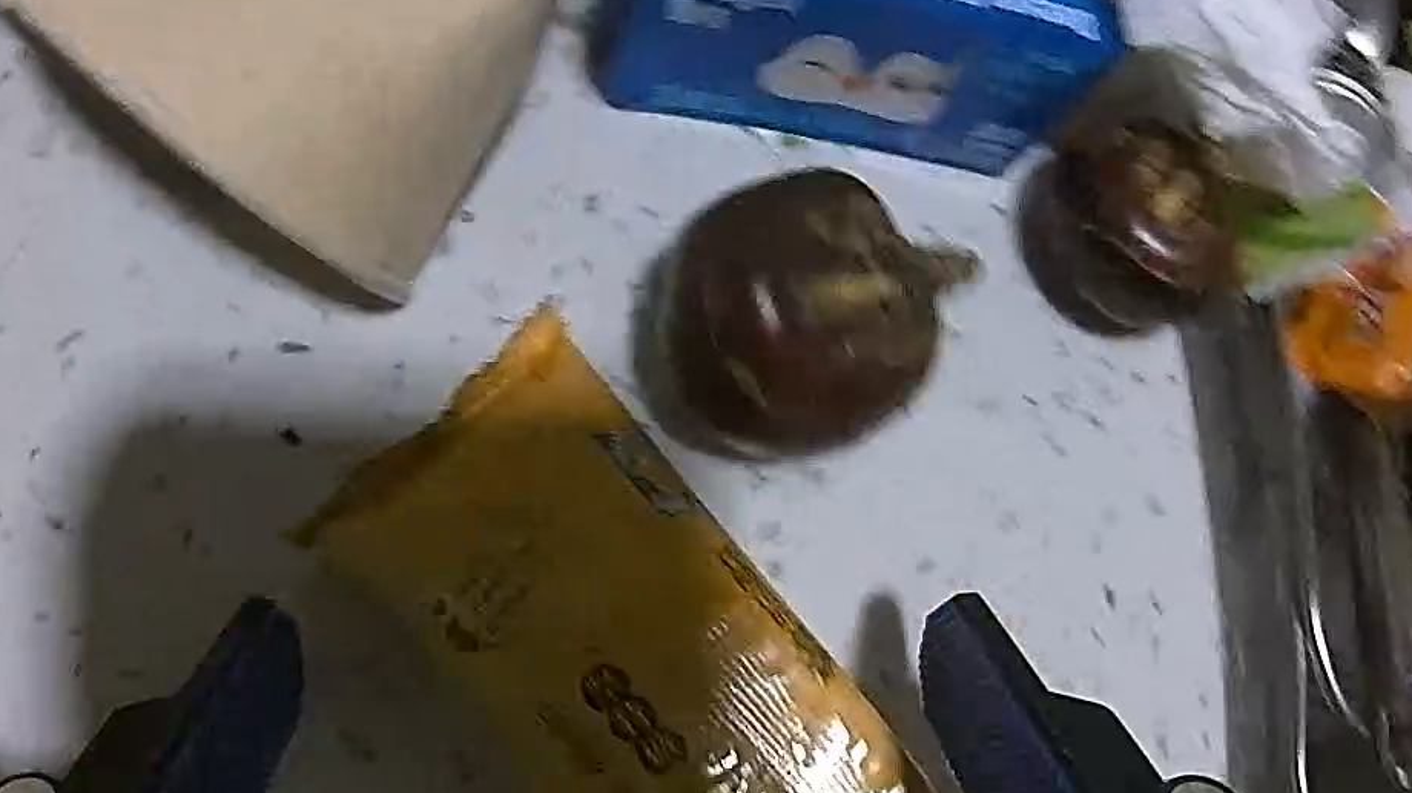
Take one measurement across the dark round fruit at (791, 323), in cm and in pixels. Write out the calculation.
True span ≈ 3.8 cm
Edge pixels: (672, 244), (909, 402)
Span in the image = sqrt((909 - 672)^2 + (402 - 244)^2) = 285 px
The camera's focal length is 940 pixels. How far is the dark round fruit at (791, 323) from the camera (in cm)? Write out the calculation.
Distance = focal length * true span / span in the image = 940 * 3.8 / 285 = 12.5 cm
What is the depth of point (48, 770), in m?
0.11
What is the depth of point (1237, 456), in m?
0.15
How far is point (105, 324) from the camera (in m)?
0.13
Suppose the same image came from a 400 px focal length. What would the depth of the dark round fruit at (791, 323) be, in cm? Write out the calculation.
Distance = focal length * true span / span in the image = 400 * 3.8 / 285 = 5.3 cm
